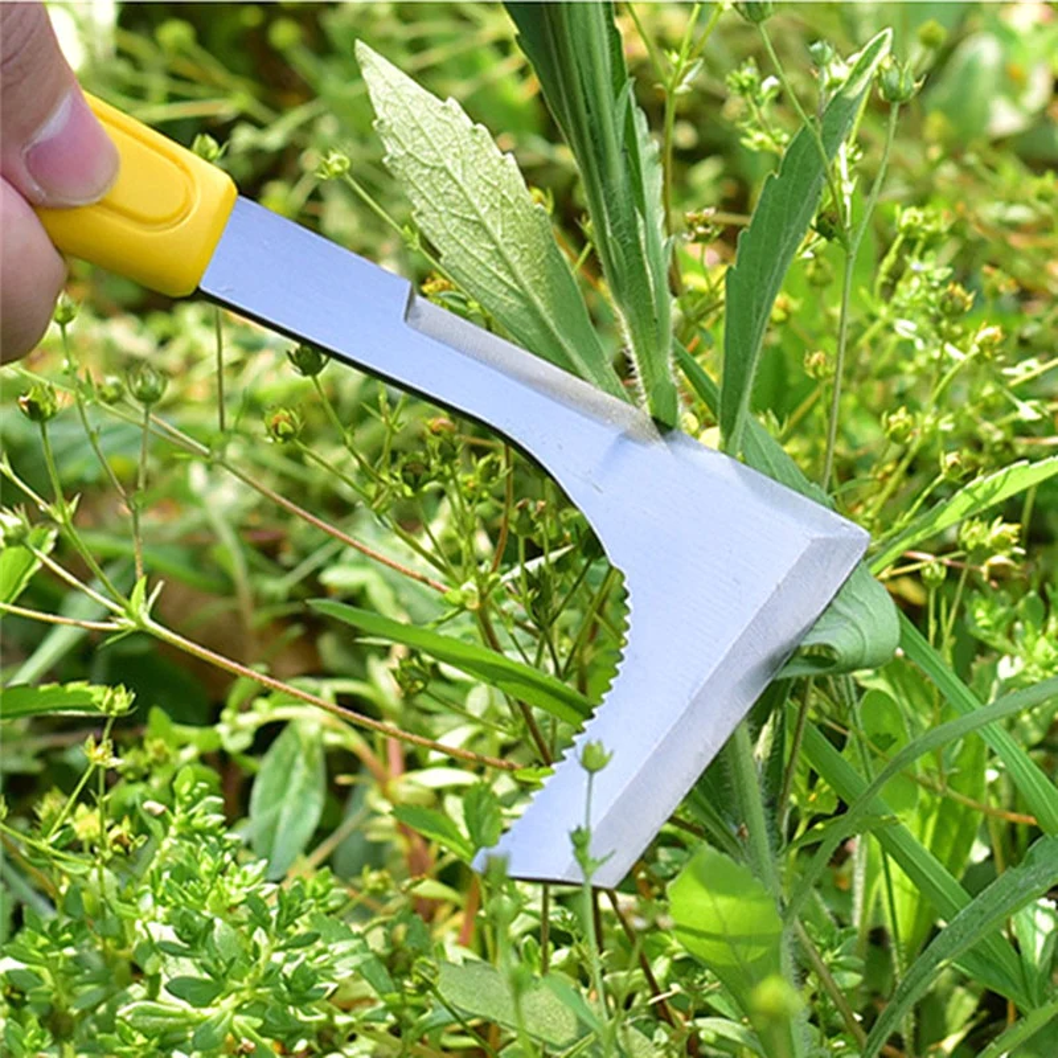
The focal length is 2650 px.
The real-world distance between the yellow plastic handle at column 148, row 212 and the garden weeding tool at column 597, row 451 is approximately 3.9 inches.
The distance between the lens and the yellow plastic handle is 20.2 inches.
